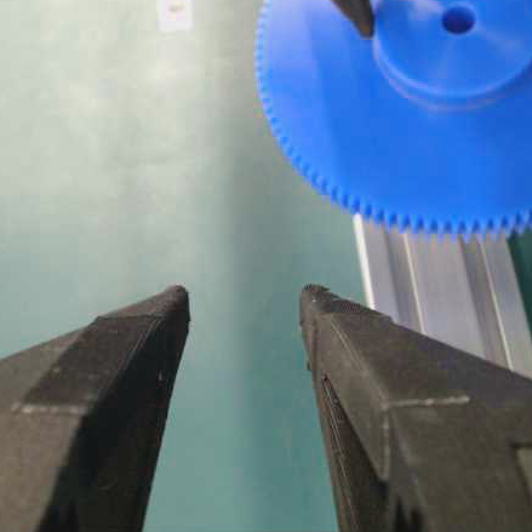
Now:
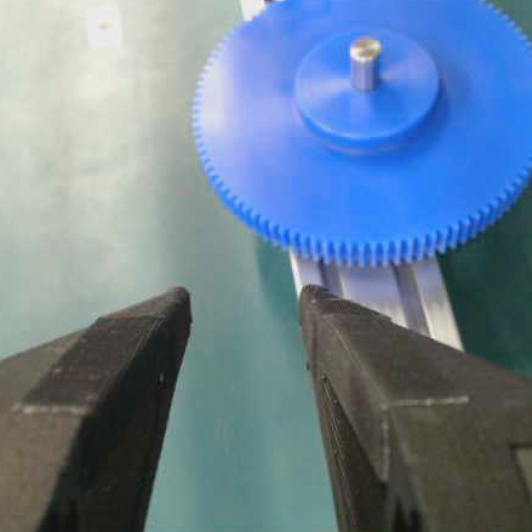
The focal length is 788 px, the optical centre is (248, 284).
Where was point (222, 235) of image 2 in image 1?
[290, 233]
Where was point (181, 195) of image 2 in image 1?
[248, 189]
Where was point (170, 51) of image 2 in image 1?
[240, 37]
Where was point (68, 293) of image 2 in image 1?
[133, 286]
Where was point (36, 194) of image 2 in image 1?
[103, 182]
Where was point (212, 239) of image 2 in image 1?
[280, 236]
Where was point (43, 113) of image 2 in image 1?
[110, 98]
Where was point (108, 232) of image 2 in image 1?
[174, 224]
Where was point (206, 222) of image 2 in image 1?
[274, 218]
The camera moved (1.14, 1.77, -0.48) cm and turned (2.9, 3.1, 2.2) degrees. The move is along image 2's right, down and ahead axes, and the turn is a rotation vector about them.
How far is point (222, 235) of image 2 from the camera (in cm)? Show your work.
In image 1: (290, 233)
Lens distortion: small
With the camera's turn undone = (290, 233) rotated by (-2.9, -3.1, -2.2) degrees = (246, 272)
Parallax in y = 272 - 235 = 37 px
Pixels from centre = 272 - 284 = -12 px
Depth = (focal length * move down - pixels from centre * move ahead) / parallax = (788 * 1.77 - (-12) * (-0.48)) / 37 = (1394.76 - 5.76) / 37 = 1389 / 37 = 37.5 cm
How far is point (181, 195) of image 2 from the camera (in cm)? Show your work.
In image 1: (248, 189)
Lens distortion: small
With the camera's turn undone = (248, 189) rotated by (-2.9, -3.1, -2.2) degrees = (203, 230)
Parallax in y = 230 - 195 = 35 px
Pixels from centre = 230 - 284 = -54 px
Depth = (focal length * move down - pixels from centre * move ahead) / parallax = (788 * 1.77 - (-54) * (-0.48)) / 35 = (1394.76 - 25.92) / 35 = 1368.84 / 35 = 39.1 cm
